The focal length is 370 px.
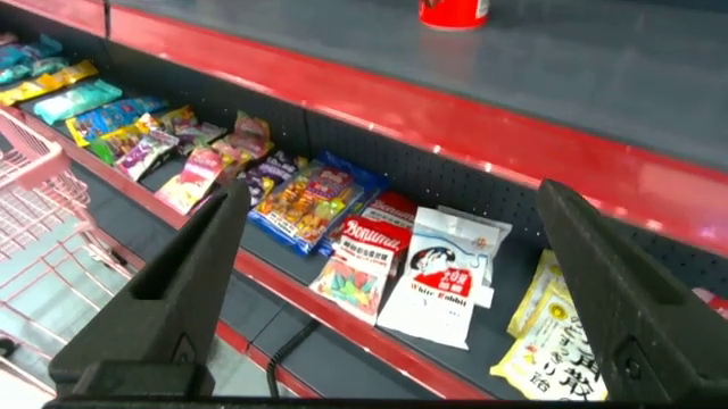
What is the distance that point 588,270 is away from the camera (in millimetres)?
97

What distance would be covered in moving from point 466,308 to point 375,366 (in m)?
0.454

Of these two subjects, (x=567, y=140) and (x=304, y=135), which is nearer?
(x=567, y=140)

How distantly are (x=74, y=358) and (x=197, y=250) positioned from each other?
0.105 feet

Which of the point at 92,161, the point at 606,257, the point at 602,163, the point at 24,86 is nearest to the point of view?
the point at 606,257

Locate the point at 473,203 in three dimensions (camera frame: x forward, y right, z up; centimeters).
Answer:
(71.2, 20.6, 0.8)

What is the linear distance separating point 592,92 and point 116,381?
30.2 centimetres

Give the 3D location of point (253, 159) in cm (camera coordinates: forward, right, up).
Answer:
(87.5, -26.5, 11.4)

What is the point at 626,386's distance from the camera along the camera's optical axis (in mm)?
81

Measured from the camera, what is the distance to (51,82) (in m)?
1.195

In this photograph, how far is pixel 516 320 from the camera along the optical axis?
58.1 cm

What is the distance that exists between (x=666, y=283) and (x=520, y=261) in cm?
63.1

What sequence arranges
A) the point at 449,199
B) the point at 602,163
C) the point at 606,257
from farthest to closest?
the point at 449,199, the point at 602,163, the point at 606,257

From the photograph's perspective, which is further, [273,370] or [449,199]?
[273,370]

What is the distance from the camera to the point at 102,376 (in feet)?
0.202

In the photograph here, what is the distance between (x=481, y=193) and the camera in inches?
27.13

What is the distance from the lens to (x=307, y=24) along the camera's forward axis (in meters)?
0.376

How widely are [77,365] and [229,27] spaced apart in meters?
0.373

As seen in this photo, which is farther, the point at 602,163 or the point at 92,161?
the point at 92,161

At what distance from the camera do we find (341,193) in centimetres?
75.1

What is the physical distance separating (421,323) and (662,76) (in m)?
0.427

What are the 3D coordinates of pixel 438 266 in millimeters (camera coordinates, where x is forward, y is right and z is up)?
(610, 119, -96)

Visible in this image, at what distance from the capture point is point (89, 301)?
1193 mm
